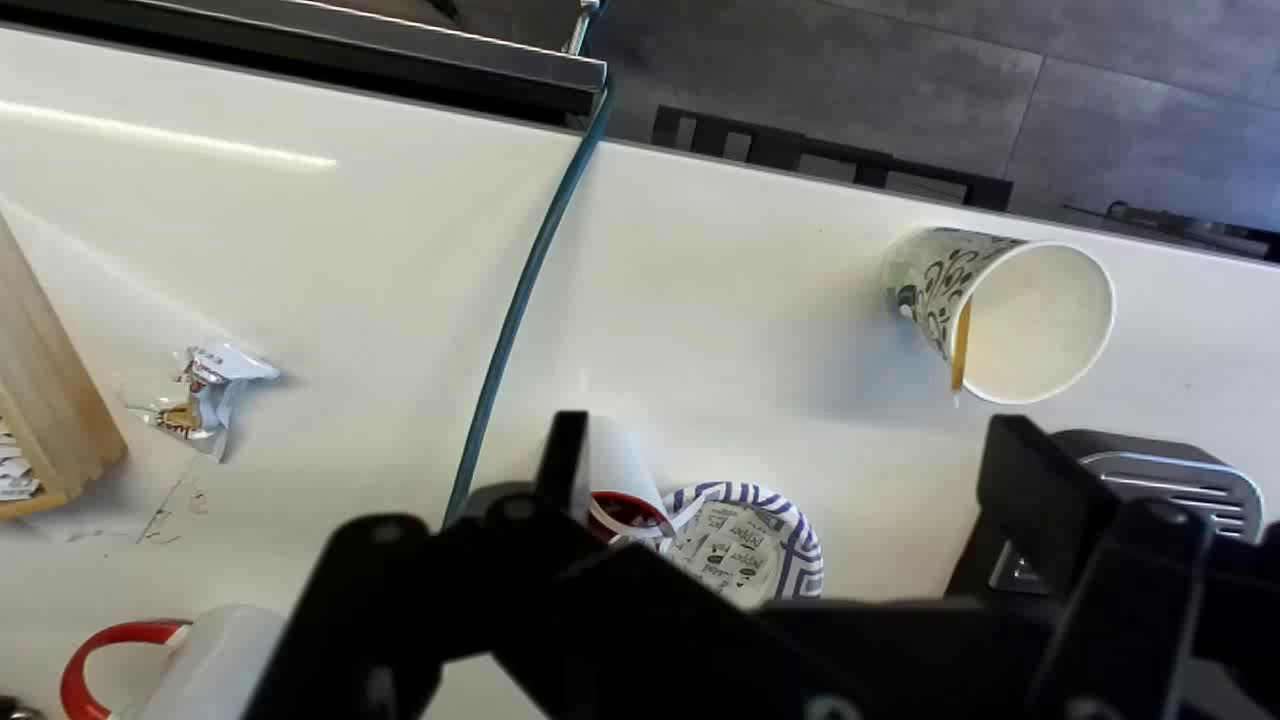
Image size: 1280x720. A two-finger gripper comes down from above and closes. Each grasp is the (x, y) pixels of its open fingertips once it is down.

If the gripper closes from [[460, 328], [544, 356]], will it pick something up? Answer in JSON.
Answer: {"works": true}

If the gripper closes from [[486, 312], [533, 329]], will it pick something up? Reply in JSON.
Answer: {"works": true}

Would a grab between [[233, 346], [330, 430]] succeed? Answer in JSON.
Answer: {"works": false, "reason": "finger_hits_object"}

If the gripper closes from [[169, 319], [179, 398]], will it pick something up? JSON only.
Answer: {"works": false, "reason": "finger_hits_object"}

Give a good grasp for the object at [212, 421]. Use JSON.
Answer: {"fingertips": [[158, 347], [265, 416]]}

